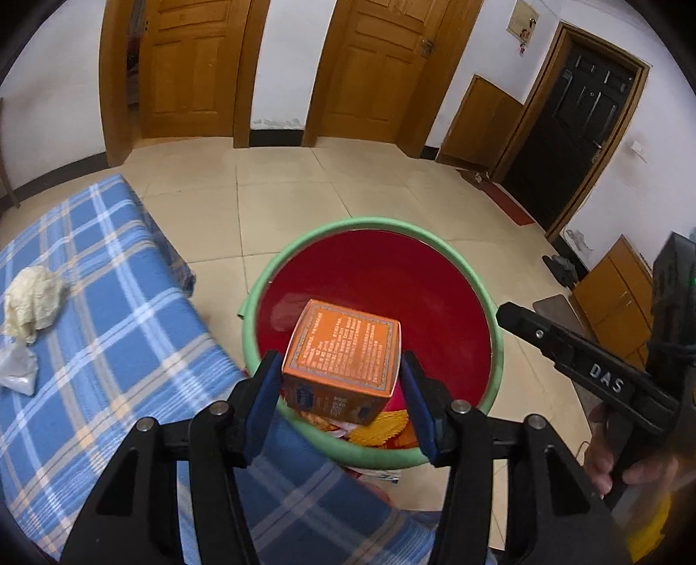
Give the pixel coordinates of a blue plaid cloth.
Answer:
(108, 339)

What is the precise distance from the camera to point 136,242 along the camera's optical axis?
0.578 ft

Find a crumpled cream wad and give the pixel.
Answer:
[34, 299]

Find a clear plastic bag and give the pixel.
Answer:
(15, 370)

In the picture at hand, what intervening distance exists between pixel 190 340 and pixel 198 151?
1.683 metres

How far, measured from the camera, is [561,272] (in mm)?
1410

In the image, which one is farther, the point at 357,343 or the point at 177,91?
the point at 177,91

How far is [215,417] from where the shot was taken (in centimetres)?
6.7

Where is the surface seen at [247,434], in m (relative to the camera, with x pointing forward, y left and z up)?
(0.066, 0.029, -0.043)

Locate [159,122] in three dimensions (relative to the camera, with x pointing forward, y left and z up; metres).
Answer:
(1.278, 1.312, 1.164)

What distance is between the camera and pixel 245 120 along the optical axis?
4.289ft

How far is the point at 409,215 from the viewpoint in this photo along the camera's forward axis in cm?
134.7

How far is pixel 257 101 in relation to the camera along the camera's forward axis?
1231mm

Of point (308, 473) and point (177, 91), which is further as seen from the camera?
point (177, 91)

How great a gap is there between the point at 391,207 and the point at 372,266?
1117 millimetres

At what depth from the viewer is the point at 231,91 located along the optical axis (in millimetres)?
1250

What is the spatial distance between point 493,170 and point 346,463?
2.778 m

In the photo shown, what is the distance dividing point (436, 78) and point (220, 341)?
213.3cm

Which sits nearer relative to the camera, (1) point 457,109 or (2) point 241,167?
(2) point 241,167

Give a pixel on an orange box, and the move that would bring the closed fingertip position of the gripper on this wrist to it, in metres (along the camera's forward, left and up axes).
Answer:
[343, 358], offset (-0.017, 0.000, 0.004)

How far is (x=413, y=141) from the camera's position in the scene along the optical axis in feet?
6.167
